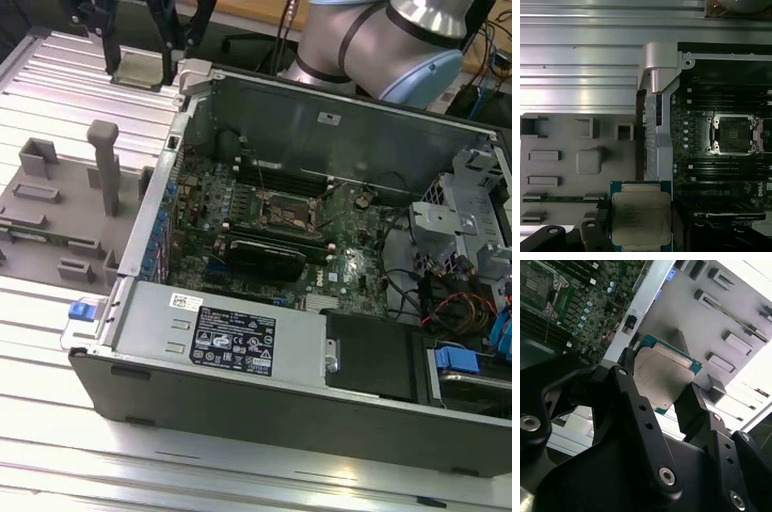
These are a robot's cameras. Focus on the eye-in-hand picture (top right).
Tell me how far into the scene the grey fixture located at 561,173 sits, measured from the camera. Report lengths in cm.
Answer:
Around 37.1 cm.
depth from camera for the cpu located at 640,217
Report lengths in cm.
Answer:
Around 14.8 cm.
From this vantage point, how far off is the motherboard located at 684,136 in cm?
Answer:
Around 38.5 cm.
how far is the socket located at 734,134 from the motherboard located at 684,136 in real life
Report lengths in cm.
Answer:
Around 9.1 cm.
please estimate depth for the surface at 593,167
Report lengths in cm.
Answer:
Around 24.4 cm.
